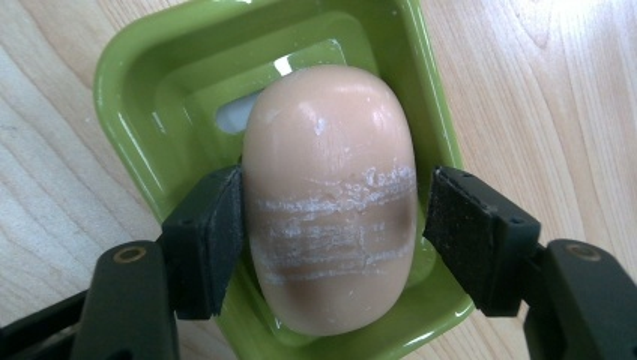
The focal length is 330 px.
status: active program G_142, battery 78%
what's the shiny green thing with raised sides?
a green dish
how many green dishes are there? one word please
one
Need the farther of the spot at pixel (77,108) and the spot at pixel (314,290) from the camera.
The spot at pixel (77,108)
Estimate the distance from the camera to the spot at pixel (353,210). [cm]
8.0 centimetres
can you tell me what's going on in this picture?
a robot gripper has its two black fingers on either side of a smooth, scuffed tan object that sits in a green dish on a wood-grain surface.
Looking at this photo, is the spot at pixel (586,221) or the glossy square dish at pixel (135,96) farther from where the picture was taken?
The spot at pixel (586,221)
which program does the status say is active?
G_142
